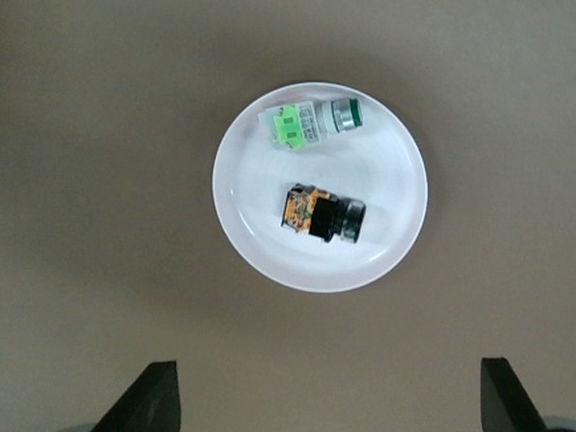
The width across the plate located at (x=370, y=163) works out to 7.3 inches.
